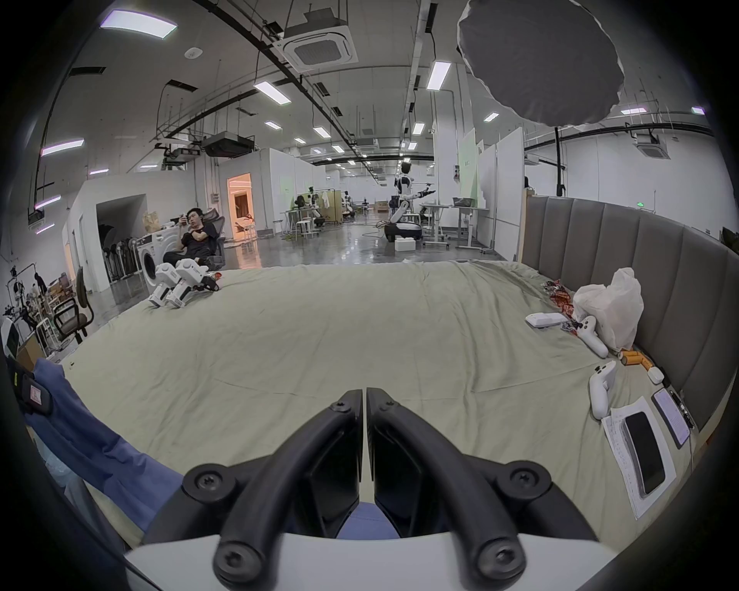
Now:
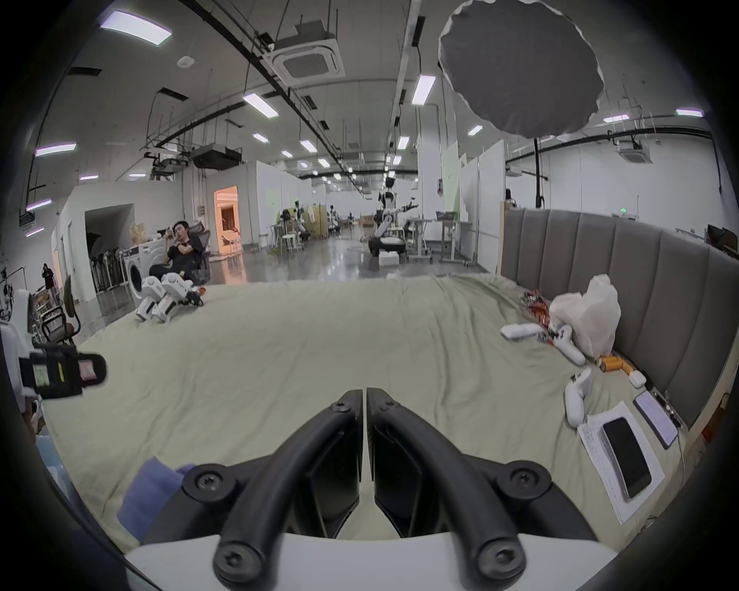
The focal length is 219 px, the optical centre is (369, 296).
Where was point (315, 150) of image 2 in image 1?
[329, 136]
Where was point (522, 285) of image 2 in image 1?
[544, 274]
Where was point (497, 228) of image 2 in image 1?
[516, 216]
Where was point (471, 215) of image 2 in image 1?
[488, 202]
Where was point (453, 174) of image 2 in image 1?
[470, 161]
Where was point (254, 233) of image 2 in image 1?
[269, 219]
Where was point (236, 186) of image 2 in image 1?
[249, 174]
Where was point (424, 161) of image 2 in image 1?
[440, 146]
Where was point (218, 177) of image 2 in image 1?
[231, 165]
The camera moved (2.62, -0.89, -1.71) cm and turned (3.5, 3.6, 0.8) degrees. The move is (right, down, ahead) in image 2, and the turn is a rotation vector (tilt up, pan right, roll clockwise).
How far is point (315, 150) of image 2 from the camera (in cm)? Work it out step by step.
Same point in image 1: (329, 136)
Lens distortion: too large to triangulate
Depth: about 610.9 cm
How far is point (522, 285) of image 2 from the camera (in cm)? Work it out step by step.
Same point in image 1: (544, 274)
Lens distortion: too large to triangulate
Depth: about 82.1 cm
